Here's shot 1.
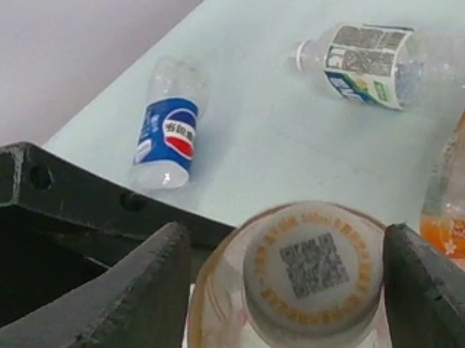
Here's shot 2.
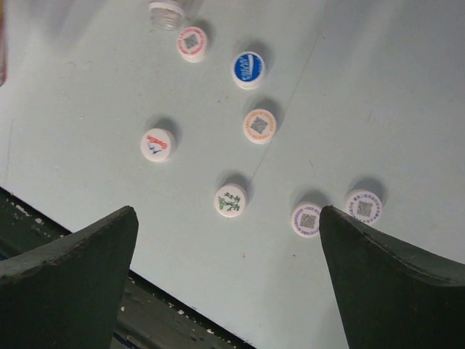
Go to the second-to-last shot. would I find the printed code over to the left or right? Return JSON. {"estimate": "right"}
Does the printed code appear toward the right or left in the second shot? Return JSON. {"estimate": "right"}
